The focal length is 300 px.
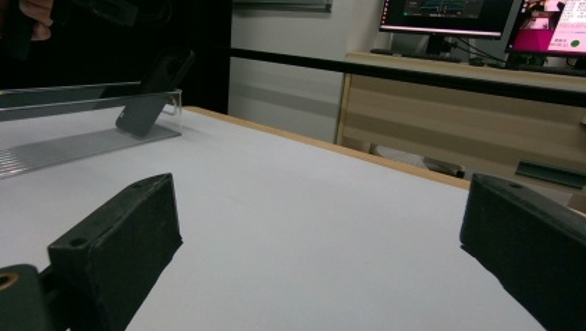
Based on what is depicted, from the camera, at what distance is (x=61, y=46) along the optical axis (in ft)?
3.48

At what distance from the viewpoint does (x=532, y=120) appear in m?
1.17

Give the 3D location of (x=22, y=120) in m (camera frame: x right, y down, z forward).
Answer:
(-0.292, -0.049, 0.324)

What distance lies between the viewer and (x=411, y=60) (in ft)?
4.37

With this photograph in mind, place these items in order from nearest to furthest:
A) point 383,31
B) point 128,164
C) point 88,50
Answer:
point 128,164 → point 88,50 → point 383,31

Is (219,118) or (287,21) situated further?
(287,21)

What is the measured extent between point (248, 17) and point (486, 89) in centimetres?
125.9

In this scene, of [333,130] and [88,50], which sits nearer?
[88,50]

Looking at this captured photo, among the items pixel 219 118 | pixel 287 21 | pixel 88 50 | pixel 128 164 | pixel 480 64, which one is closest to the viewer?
pixel 128 164

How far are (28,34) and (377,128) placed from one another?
137.4cm

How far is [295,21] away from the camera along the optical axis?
1527 mm

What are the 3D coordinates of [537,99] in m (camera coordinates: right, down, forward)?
(0.717, -0.194, 0.881)

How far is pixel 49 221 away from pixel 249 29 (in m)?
1.63

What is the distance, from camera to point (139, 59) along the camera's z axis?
1277 mm

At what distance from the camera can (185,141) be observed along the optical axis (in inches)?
18.94

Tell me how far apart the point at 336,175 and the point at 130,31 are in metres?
1.22

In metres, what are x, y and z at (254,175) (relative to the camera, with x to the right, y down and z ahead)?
(-0.049, 0.013, 0.383)

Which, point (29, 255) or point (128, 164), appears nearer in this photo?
point (29, 255)

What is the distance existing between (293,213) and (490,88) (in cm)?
92.4

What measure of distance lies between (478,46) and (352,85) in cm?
89.4

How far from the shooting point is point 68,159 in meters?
0.37

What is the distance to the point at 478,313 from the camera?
20.9 centimetres

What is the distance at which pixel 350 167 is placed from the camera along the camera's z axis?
43.5 centimetres
